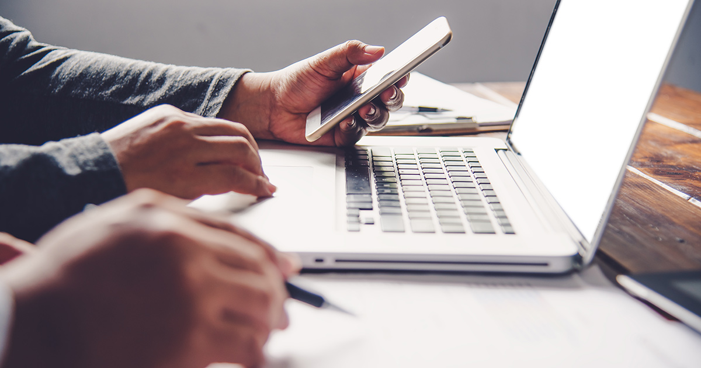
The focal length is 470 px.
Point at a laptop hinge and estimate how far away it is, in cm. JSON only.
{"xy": [543, 202], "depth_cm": 29.8}
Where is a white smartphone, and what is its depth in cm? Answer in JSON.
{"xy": [378, 77], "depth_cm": 36.8}
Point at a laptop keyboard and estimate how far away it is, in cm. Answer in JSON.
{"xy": [421, 192], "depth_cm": 30.3}
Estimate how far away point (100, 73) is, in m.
0.407
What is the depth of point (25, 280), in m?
0.161
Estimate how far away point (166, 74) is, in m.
0.418
